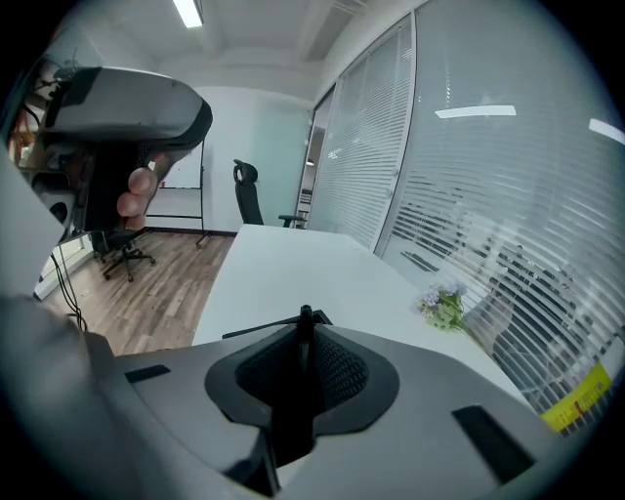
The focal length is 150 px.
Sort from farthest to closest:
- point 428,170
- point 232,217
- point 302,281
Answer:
point 232,217 > point 428,170 > point 302,281

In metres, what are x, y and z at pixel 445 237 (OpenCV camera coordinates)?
(0.409, -0.034, 0.360)

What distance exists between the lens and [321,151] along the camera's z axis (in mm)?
1348

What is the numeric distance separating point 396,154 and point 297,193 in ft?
6.22

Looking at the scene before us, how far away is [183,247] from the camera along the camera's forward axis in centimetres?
170.8

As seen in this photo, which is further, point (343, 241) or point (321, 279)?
point (343, 241)

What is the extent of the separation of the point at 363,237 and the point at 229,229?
7.403ft

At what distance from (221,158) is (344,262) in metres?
2.35

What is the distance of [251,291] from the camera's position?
29.1 cm

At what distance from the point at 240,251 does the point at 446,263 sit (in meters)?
0.64

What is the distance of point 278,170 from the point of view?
6.689 feet

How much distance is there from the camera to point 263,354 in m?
0.07

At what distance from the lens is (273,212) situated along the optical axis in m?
2.31

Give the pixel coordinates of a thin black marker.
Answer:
(304, 314)

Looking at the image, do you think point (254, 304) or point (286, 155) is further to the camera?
point (286, 155)

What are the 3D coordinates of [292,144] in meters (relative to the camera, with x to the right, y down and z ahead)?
(-0.293, -1.557, 1.907)

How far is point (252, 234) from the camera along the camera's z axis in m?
0.57

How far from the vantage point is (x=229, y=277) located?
313 mm
